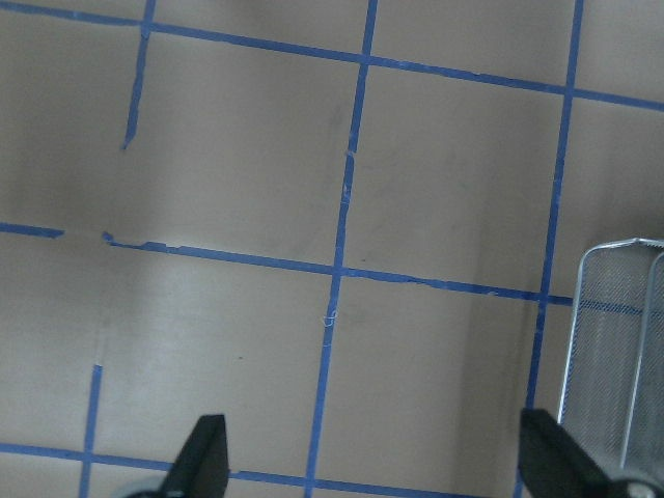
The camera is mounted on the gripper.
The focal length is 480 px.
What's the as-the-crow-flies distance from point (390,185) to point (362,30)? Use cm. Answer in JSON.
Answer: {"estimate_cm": 17.6}
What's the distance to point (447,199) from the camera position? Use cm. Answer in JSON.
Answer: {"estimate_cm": 54.2}
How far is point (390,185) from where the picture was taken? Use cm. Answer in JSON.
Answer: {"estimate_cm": 53.9}
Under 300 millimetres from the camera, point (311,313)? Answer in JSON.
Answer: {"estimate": false}
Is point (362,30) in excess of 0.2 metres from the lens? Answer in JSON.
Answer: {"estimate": true}
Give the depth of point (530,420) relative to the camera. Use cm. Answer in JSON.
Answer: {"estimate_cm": 13.9}
